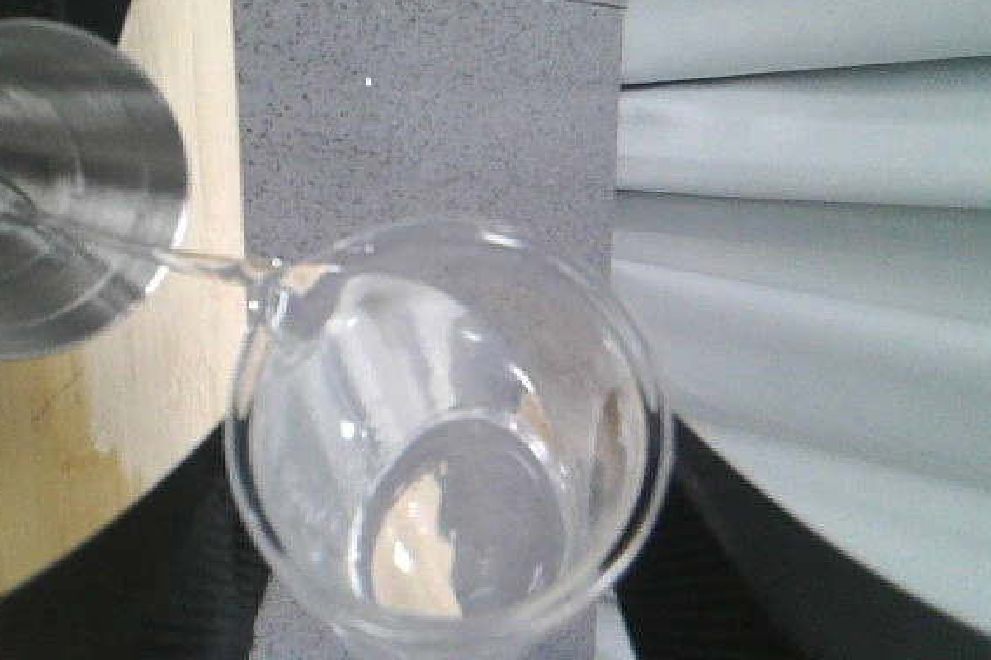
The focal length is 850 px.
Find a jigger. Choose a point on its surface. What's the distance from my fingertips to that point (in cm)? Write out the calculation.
Where the fingertips would meet: pixel (459, 455), depth ≈ 11.7 cm
Jigger: pixel (30, 180), depth ≈ 13.7 cm
Forward = object depth − fingertip depth = 13.7 − 11.7 = 2.0 cm
Right of the fingertips ≈ -6.8 cm
Down from the fingertips ≈ -3.9 cm
Distance = √(forward² + right² + down²) = √(2.0² + (-6.8)² + (-3.9)²) = 8.1 cm
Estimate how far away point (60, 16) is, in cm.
13.6
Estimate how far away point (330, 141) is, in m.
0.375
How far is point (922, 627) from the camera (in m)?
0.066
